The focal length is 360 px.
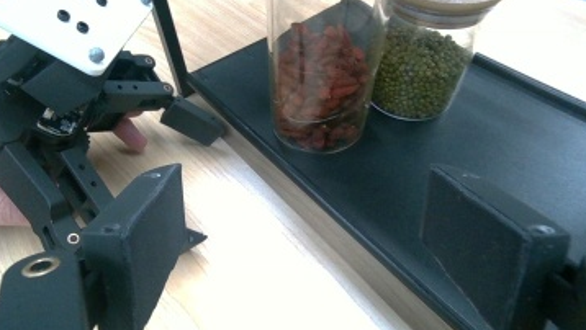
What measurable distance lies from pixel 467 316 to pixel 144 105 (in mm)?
214

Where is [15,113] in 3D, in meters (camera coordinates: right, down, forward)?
(-0.122, -0.023, 0.150)

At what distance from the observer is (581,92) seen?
0.968 feet

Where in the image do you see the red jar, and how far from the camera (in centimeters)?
[318, 74], 18.8 centimeters

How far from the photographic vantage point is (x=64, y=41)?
127 millimetres

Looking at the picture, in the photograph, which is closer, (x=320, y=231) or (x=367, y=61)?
(x=367, y=61)

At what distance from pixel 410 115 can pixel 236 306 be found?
0.554 feet

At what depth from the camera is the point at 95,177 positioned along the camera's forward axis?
0.554 ft

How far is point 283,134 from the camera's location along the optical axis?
0.771ft

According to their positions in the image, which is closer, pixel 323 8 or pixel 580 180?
pixel 323 8

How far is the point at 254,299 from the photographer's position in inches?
7.49

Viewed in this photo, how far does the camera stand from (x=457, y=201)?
8.6 centimetres

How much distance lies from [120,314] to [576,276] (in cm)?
8.3

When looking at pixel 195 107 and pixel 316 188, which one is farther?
pixel 195 107

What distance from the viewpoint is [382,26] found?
7.09 inches

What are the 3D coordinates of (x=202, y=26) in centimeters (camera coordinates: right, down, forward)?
(-9.4, -14.3, 36.2)

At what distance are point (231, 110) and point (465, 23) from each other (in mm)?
158

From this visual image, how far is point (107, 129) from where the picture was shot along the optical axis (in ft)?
0.78
